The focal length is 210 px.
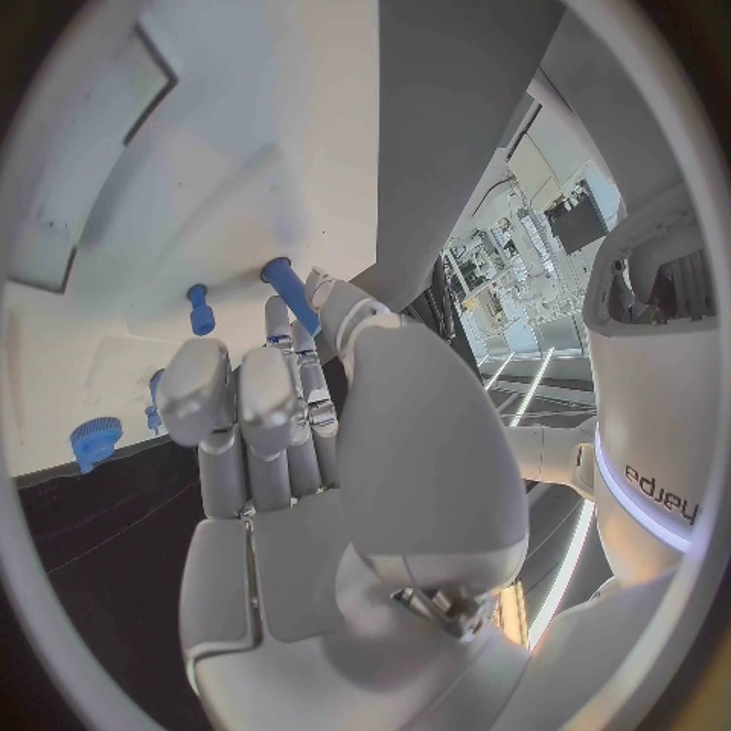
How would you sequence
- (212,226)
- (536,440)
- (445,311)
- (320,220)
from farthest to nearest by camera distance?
(445,311) → (536,440) → (320,220) → (212,226)

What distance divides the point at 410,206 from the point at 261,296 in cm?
14.4

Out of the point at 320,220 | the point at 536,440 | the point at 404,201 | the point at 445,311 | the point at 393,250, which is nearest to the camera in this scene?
the point at 320,220

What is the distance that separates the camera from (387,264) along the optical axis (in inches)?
10.04

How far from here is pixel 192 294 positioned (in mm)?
88

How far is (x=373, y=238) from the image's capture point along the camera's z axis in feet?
0.587

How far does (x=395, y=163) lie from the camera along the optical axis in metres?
0.109

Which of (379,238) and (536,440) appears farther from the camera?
(536,440)

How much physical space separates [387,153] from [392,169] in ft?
0.051

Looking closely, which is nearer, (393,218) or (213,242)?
(213,242)

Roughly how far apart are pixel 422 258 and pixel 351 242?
19.6 centimetres

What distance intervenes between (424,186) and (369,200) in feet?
0.193

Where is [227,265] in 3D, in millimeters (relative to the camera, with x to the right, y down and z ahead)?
(-74, -44, 97)

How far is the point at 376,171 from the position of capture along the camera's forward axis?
0.108 m

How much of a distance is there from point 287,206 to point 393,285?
0.285m

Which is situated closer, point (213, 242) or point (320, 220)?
point (213, 242)

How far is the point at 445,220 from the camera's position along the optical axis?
229mm

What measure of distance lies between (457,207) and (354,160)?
0.191 meters

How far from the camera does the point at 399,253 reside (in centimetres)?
24.7

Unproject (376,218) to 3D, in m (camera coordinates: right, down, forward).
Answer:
(0.015, -0.097, 0.154)

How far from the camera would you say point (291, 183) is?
0.272 ft

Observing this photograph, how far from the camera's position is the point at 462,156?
12.9 cm

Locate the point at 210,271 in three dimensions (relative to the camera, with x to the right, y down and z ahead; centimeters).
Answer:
(-8.1, -4.0, 9.1)
